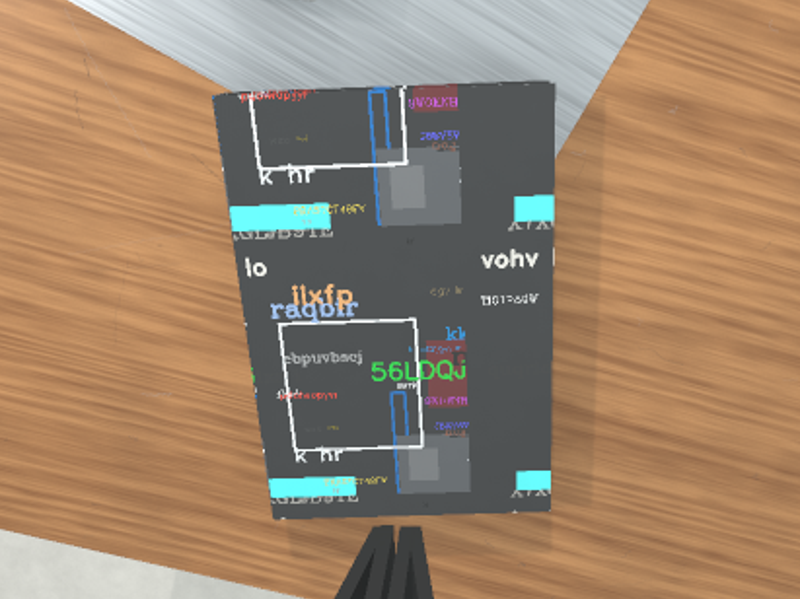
* **fingertip-nearest of point <621, 405>, the book located at <398, 292>:** book located at <398, 292>
* **fingertip-nearest of point <444, 588>, point <577, 154>:** point <577, 154>
